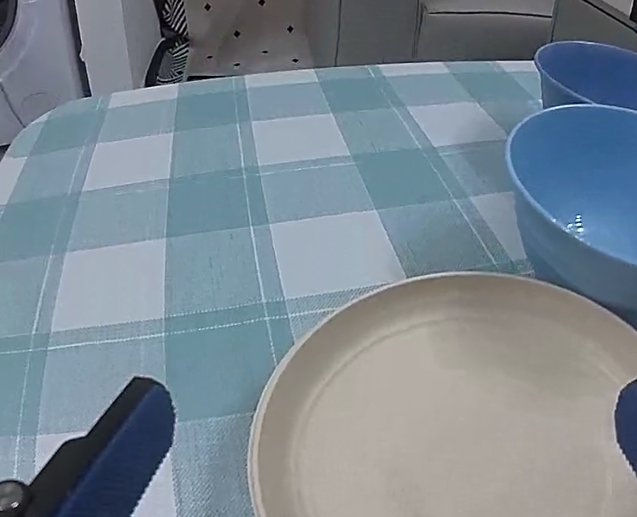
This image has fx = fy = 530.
estimated depth of the table at column 159, row 206 (mm) = 390
estimated depth of pixel column 271, row 90 (mm) = 528
estimated depth of pixel column 161, row 90 (mm) = 537
estimated depth of pixel column 495, row 258 (mm) = 339
estimated depth of pixel column 284, row 310 (mm) = 312
